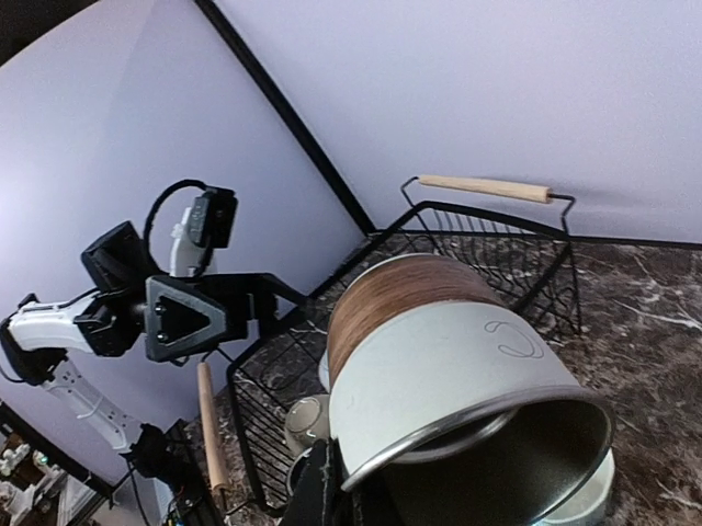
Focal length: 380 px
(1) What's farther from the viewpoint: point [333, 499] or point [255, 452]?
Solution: point [255, 452]
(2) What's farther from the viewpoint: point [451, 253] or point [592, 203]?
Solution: point [451, 253]
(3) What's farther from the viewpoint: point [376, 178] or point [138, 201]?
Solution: point [376, 178]
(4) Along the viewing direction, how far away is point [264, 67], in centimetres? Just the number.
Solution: 85.5
